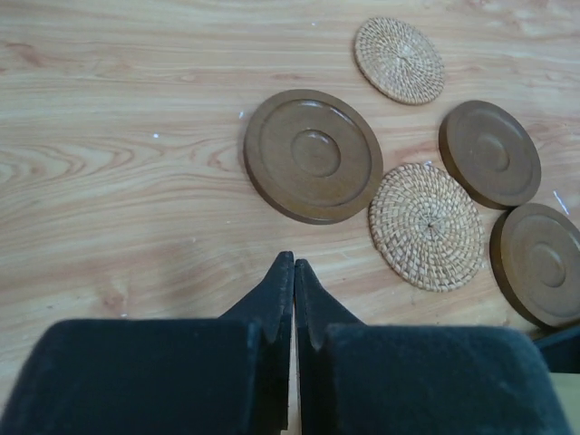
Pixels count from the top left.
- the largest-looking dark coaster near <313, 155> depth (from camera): 0.271 metres.
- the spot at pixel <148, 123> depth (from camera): 0.243 metres.
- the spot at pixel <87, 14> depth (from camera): 0.255 metres.
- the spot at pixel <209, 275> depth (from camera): 0.224 metres.
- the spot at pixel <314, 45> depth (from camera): 0.313 metres.
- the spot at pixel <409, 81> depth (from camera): 0.332 metres.
